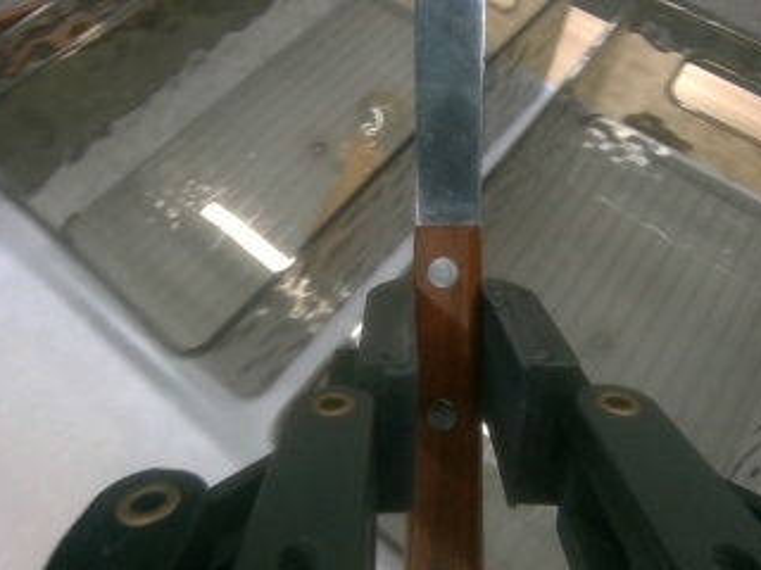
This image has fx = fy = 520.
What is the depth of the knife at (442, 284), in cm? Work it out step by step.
True size ~ 1.1 cm
Opposite edges: (413, 284), (478, 285)
Apparent size = sqrt((478 - 413)**2 + (285 - 284)**2) = 65 px
Depth = focal length * true size / apparent size = 520 * 1.1 / 65 = 8.8 cm
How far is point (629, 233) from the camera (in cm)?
27.5
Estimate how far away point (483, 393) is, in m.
0.086
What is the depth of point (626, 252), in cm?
27.0
